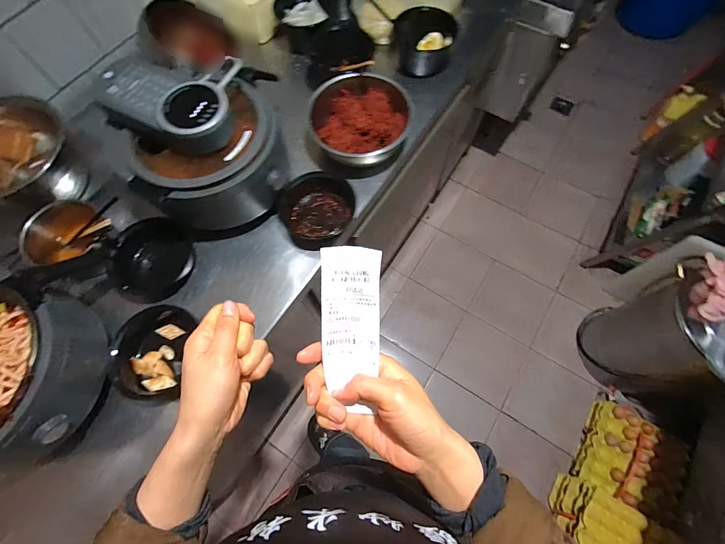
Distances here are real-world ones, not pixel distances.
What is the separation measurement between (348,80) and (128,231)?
61.6 cm

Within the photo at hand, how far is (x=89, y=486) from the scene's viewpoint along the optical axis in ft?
2.225

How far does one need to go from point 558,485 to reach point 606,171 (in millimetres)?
1765

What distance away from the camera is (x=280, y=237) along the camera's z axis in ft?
2.461

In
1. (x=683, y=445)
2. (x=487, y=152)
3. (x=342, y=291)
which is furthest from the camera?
(x=487, y=152)

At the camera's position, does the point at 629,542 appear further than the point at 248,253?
Yes

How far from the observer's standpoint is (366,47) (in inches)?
32.76

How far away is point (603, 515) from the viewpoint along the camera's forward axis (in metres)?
1.066

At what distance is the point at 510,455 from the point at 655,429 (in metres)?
0.539

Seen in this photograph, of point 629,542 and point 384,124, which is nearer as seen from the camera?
point 384,124

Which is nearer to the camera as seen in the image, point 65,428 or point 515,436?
point 65,428

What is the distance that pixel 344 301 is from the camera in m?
0.298

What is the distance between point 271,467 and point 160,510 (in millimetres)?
1151

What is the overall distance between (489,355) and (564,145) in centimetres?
151.0

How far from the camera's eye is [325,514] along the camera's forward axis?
0.249 m

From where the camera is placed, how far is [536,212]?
1840 mm

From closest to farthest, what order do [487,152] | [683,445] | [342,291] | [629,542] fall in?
1. [342,291]
2. [629,542]
3. [683,445]
4. [487,152]

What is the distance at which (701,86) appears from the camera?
1632 mm

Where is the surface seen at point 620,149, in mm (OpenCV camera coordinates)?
(1497, -710, 1911)

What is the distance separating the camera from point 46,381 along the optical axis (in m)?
0.492

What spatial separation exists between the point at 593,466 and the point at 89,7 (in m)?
2.112

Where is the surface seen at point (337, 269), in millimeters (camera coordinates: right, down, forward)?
(-22, -2, 292)

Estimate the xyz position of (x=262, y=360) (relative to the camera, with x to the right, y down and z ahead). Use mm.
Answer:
(-104, 92, 345)
